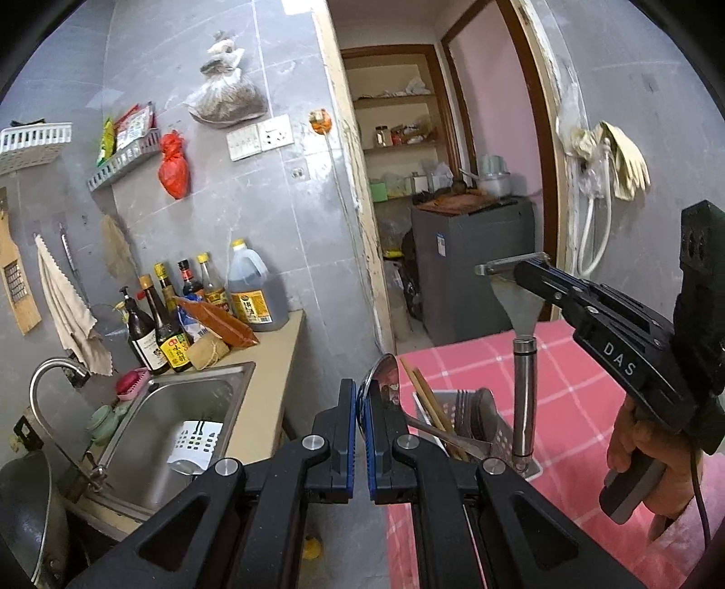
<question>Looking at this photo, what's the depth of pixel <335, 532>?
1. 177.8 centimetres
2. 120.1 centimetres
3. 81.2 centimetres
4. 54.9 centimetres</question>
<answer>3</answer>
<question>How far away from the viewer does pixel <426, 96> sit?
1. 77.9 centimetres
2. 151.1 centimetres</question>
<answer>2</answer>
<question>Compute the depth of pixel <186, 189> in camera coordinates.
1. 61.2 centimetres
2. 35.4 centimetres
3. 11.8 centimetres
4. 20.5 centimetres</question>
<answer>1</answer>
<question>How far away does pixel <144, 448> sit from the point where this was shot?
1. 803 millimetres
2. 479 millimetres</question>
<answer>2</answer>
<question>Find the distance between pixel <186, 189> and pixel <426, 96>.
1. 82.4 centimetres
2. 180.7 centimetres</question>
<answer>2</answer>
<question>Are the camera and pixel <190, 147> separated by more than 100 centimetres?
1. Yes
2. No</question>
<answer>2</answer>
